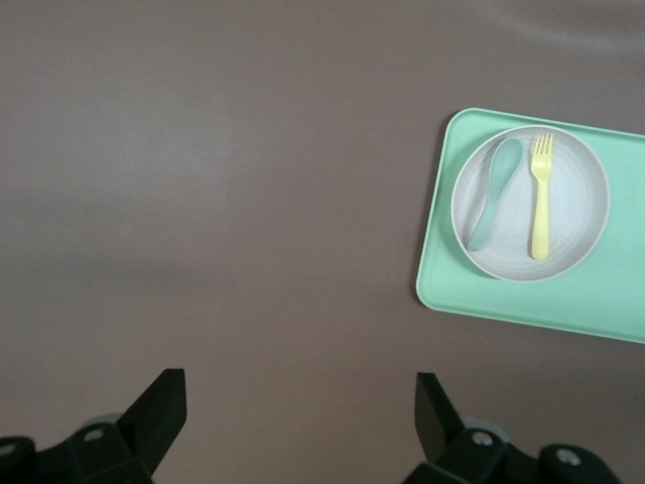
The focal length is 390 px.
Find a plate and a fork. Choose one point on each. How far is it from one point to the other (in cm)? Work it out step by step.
Plate: pixel (578, 186), depth: about 50.3 cm
Fork: pixel (542, 151), depth: about 49.2 cm
Offset across the image: about 6.8 cm
Depth offset = 50.3 - 49.2 = 1.1 cm
Straight-line distance = sqrt(offset across the image^2 + depth offset^2) = sqrt(6.8^2 + 1.1^2) = 6.9 cm
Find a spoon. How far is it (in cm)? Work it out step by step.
Position in the image: (507, 156)
Opposite edges: (467, 249), (515, 138)
Size in pixels = sqrt((515 - 467)^2 + (249 - 138)^2) = 121 px
Actual size: about 15.0 cm
Depth = focal length * actual size / size in pixels = 390 * 15.0 / 121 = 48.3 cm
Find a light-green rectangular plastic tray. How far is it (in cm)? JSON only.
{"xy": [597, 297], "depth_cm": 52.8}
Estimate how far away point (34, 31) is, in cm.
50.3
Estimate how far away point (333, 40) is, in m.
0.497
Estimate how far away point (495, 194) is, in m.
0.498
